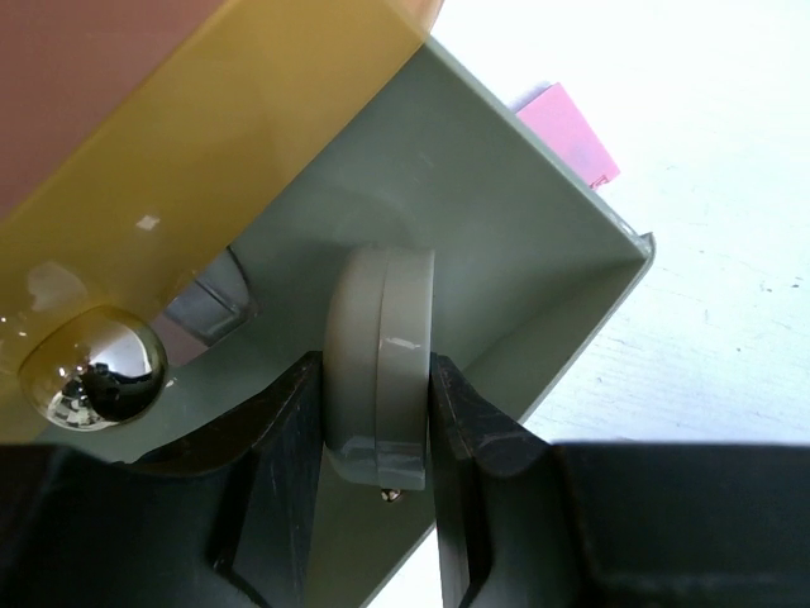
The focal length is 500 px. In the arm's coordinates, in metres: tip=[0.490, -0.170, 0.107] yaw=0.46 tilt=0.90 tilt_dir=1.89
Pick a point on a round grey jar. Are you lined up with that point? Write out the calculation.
Round grey jar: pixel (381, 343)
Spot straight below the gripper: (377, 364)
Error right in the picture ≈ -0.002 m
Error up in the picture ≈ 0.008 m
Picture right, in the arm's axes = (cos(yaw), sin(yaw)) = (cos(0.46), sin(0.46)) = (0.896, 0.444)
Picture up, in the arm's axes = (-sin(yaw), cos(yaw)) = (-0.444, 0.896)
Move = error right × picture right + error up × picture up = -0.002 × (0.896, 0.444) + 0.008 × (-0.444, 0.896) = (-0.005, 0.006) m
New position = tip + move = (0.490, -0.170) + (-0.005, 0.006) = (0.485, -0.164) m
Length of the move = √((-0.005)² + 0.006²) = 0.008 m
Lined up (within 0.02 m)? 0.008 < 0.02, so yes
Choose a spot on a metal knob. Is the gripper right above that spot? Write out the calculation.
Metal knob: pixel (95, 367)
Spot straight below the gripper: (377, 364)
Error right in the picture ≈ -0.056 m
Error up in the picture ≈ 0.007 m
Picture right, in the arm's axes = (cos(yaw), sin(yaw)) = (cos(0.46), sin(0.46)) = (0.896, 0.444)
Picture up, in the arm's axes = (-sin(yaw), cos(yaw)) = (-0.444, 0.896)
Move = error right × picture right + error up × picture up = -0.056 × (0.896, 0.444) + 0.007 × (-0.444, 0.896) = (-0.053, -0.019) m
New position = tip + move = (0.490, -0.170) + (-0.053, -0.019) = (0.437, -0.189) m
Length of the move = √((-0.053)² + (-0.019)²) = 0.056 m
Lined up (within 0.02 m)? 0.056 ≥ 0.02, so no
